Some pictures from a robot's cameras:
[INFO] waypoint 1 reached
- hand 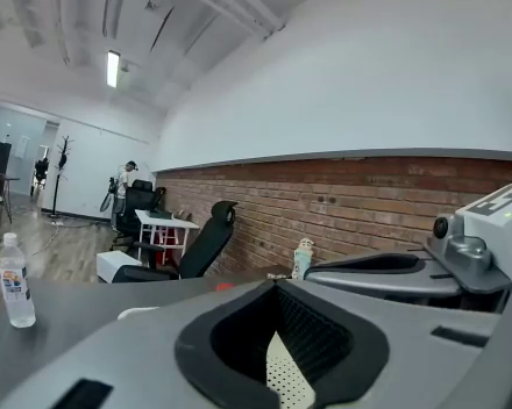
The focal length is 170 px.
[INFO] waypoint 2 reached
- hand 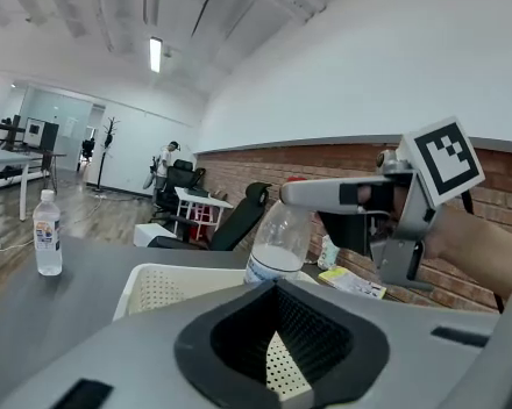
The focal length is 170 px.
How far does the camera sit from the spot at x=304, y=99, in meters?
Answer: 1.08
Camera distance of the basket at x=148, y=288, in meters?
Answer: 0.29
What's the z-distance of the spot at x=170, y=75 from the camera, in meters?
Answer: 3.67
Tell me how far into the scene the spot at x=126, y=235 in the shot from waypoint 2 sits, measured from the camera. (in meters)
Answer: 2.10
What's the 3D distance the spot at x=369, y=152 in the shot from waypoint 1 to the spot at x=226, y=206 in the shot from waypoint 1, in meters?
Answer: 0.93
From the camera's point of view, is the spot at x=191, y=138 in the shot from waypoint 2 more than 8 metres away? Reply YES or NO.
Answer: NO
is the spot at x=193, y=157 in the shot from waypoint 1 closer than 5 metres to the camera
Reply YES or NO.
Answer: YES
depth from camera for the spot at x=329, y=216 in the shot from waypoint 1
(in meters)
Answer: 0.89
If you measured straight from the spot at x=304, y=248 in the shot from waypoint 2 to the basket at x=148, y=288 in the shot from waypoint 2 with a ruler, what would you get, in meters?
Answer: 0.29
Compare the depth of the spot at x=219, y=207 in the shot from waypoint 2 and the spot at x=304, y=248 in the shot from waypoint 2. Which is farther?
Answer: spot at x=219, y=207 in the shot from waypoint 2
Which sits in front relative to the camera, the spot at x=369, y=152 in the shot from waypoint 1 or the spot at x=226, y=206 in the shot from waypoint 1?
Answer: spot at x=369, y=152 in the shot from waypoint 1
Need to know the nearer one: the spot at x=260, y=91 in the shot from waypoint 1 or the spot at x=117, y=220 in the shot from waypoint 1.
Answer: spot at x=260, y=91 in the shot from waypoint 1
